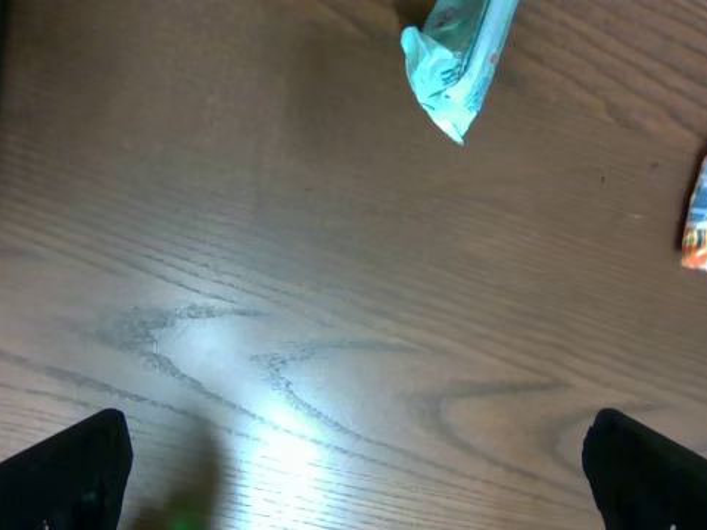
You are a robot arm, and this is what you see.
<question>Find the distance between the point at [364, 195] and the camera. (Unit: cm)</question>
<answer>30.4 centimetres</answer>
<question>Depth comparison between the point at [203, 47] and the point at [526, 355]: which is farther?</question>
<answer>the point at [526, 355]</answer>
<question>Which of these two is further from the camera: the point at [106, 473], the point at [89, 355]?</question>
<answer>the point at [89, 355]</answer>
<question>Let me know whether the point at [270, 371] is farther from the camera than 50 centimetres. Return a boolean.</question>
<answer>false</answer>
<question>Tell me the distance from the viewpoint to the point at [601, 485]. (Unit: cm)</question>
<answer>8.9 centimetres</answer>
